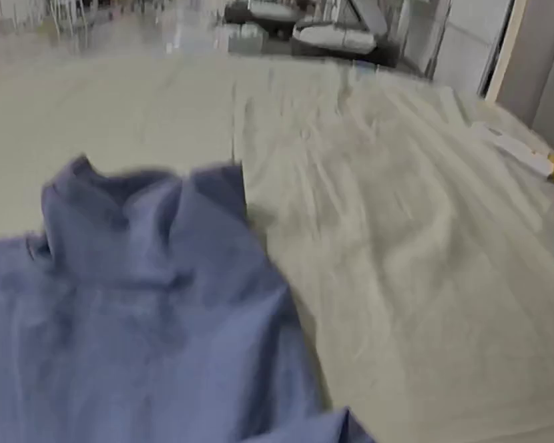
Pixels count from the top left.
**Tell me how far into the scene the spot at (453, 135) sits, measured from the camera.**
0.542 metres.

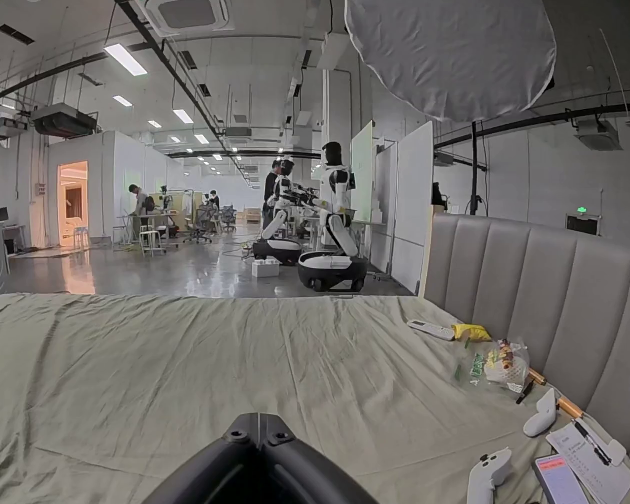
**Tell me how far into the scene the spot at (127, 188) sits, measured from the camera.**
6.170 metres.

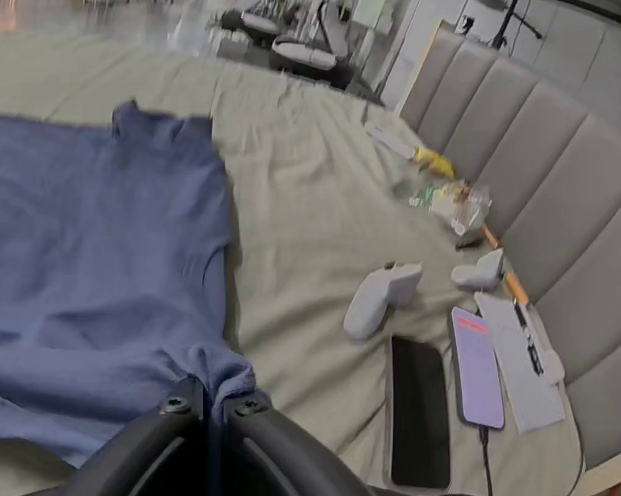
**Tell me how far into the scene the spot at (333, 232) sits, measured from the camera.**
0.464 metres.

